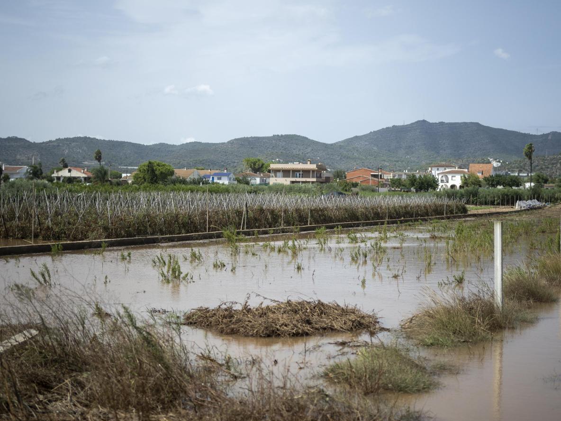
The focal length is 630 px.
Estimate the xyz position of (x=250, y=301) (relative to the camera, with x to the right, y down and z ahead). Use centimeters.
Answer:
(-54, 167, 1170)

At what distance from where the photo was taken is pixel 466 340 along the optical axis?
845 centimetres

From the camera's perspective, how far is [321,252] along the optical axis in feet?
69.9

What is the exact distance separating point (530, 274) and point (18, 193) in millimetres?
30457

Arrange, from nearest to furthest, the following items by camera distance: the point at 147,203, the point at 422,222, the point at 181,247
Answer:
the point at 181,247
the point at 147,203
the point at 422,222

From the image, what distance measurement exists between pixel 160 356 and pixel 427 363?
11.1ft

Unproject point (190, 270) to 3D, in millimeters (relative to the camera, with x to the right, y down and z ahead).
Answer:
(-2251, 1515, 16067)

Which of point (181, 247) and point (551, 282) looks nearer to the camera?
point (551, 282)

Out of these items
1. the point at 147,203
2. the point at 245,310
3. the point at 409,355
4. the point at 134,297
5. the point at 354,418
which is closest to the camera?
the point at 354,418

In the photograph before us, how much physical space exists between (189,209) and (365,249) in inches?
352

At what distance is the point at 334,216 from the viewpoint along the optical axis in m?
36.1

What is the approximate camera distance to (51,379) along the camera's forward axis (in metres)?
5.47

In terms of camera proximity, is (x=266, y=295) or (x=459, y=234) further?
(x=459, y=234)

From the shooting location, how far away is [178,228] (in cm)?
2641

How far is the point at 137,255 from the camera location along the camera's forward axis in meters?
19.7

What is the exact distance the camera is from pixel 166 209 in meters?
26.5

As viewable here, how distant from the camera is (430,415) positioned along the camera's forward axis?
5.72 m

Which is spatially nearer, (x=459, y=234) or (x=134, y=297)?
(x=134, y=297)

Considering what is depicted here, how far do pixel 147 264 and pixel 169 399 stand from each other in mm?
12297

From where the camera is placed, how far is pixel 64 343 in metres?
5.88

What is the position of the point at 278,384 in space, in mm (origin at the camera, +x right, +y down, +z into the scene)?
(-19, 1718, 6287)

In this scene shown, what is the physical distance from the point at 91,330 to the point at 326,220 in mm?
28024

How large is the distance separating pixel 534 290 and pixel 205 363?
752cm
